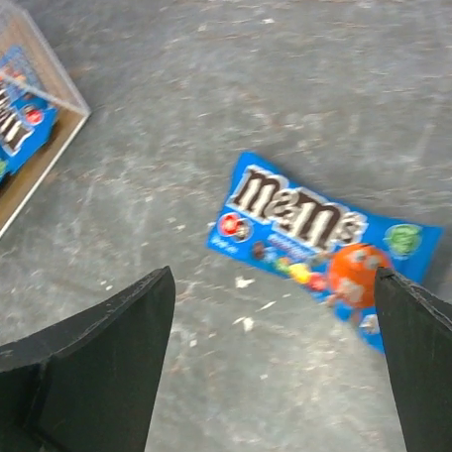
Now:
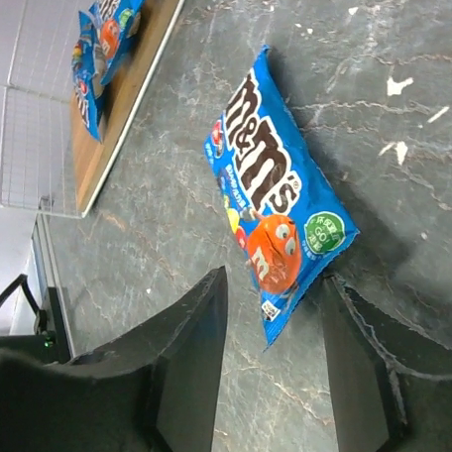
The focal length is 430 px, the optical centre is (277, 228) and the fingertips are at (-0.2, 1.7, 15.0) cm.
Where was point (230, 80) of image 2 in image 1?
[112, 242]
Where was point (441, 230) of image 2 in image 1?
[272, 374]
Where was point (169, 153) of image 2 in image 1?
[44, 290]
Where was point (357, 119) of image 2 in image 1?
[219, 297]
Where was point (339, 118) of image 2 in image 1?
[206, 294]
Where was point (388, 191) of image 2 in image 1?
[240, 348]
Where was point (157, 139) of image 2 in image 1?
[27, 274]
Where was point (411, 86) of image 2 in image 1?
[252, 284]
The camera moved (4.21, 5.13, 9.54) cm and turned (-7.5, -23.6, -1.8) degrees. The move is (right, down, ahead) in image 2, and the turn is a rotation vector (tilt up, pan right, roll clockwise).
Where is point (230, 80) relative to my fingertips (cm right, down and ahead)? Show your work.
In image 1: (112, 242)
Lens distortion: small
Corrected for the turn = (112, 242) rotated by (7.5, 23.6, 1.8) degrees = (297, 184)
Parallax in y = 184 - 80 = 104 px
Pixels from centre = 184 - 228 = -44 px
Depth = (focal length * move down - pixels from centre * move ahead) / parallax = (430 * 5.13 - (-44) * 9.54) / 104 = (2205.9 - (-419.76)) / 104 = 2625.66 / 104 = 25.2 cm
Right of the camera = (x - centre x) * depth / focal length = (230 - 277) * 25.2 / 430 = -2.8 cm
Down from the camera = (y - centre y) * depth / focal length = (80 - 228) * 25.2 / 430 = -8.7 cm
From the fingertips = (right, down, depth) - fingertips = (-2.8, -8.7, 25.2) - (-0.2, 1.7, 15.0) = (-2.6, -10.4, 10.2) cm
Would closing now pinch that exact spot? no
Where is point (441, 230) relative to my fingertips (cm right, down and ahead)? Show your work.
In image 1: (272, 374)
Lens distortion: small
Corrected for the turn = (272, 374) rotated by (7.5, 23.6, 1.8) degrees = (452, 325)
Parallax in y = 325 - 230 = 95 px
Pixels from centre = 325 - 228 = 97 px
Depth = (focal length * move down - pixels from centre * move ahead) / parallax = (430 * 5.13 - 97 * 9.54) / 95 = (2205.9 - 925.38) / 95 = 1280.52 / 95 = 13.5 cm
Right of the camera = (x - centre x) * depth / focal length = (441 - 277) * 13.5 / 430 = 5.1 cm
Down from the camera = (y - centre y) * depth / focal length = (230 - 228) * 13.5 / 430 = 0.1 cm
From the fingertips = (right, down, depth) - fingertips = (5.1, 0.1, 13.5) - (-0.2, 1.7, 15.0) = (5.3, -1.6, -1.5) cm
Would closing now pinch that exact spot? no
